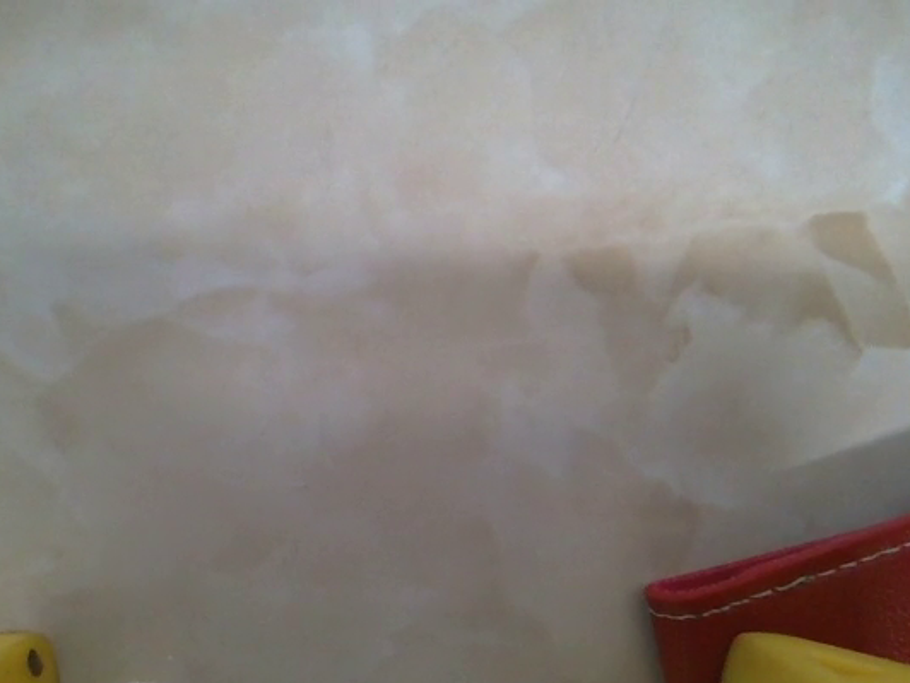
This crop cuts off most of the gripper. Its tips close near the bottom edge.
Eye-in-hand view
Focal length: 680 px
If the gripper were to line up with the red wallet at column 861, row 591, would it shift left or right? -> right
